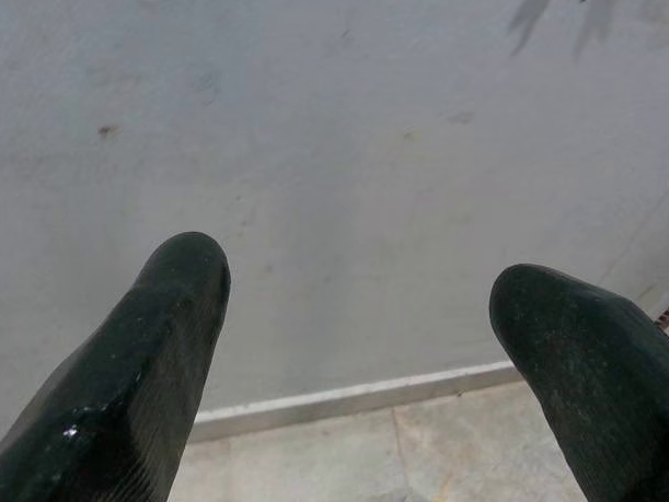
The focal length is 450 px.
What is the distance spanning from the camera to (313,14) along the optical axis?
1.302 feet

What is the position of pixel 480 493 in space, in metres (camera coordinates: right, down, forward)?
(0.295, 0.493, 0.897)

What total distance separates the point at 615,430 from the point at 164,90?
428 millimetres

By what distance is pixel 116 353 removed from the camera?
6.1 centimetres

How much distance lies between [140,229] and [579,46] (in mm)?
535

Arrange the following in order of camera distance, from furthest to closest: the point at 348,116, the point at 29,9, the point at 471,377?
the point at 471,377 → the point at 348,116 → the point at 29,9

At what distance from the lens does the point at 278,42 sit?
1.326ft

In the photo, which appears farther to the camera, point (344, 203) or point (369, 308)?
point (369, 308)

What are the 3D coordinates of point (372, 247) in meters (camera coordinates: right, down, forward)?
(0.054, -0.004, 0.627)

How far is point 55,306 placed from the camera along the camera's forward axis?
21.08 inches

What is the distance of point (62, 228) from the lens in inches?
18.45

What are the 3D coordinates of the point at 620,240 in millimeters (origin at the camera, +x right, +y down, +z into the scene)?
(537, -21, 827)

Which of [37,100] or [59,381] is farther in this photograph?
[37,100]

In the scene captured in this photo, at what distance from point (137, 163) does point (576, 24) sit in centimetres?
48.6

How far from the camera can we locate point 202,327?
0.082m

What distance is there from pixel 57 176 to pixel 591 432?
48.5 cm

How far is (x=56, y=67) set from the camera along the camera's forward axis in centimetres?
36.6

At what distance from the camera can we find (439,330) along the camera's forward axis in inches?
33.64

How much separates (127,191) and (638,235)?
2.889 ft

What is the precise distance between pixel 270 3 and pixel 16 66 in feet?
0.699

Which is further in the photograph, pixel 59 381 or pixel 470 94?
pixel 470 94

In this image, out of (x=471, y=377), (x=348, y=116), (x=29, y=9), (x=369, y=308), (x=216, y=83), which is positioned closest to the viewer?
(x=29, y=9)

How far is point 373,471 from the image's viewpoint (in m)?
0.890
